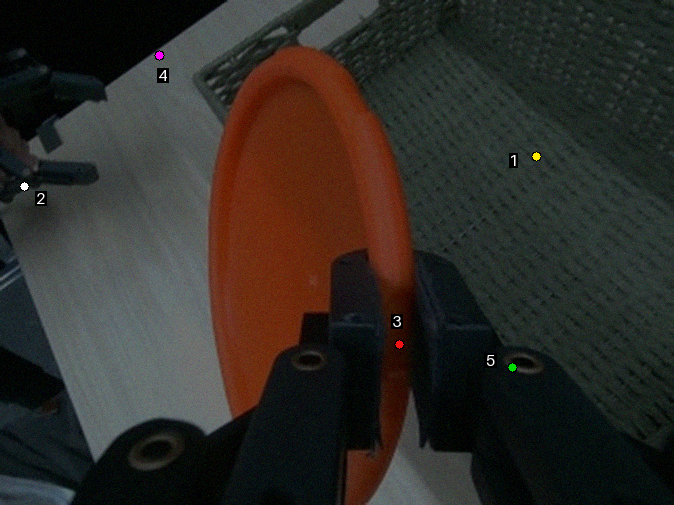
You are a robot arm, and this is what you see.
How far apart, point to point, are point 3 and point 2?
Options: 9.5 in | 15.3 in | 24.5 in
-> 15.3 in
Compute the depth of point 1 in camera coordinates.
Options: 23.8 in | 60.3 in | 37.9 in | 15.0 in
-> 15.0 in
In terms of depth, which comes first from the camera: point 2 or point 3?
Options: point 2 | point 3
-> point 3
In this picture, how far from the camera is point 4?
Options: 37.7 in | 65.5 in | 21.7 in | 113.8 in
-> 21.7 in
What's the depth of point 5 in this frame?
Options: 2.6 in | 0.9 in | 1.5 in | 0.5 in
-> 2.6 in
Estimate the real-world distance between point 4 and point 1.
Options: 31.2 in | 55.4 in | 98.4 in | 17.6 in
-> 17.6 in
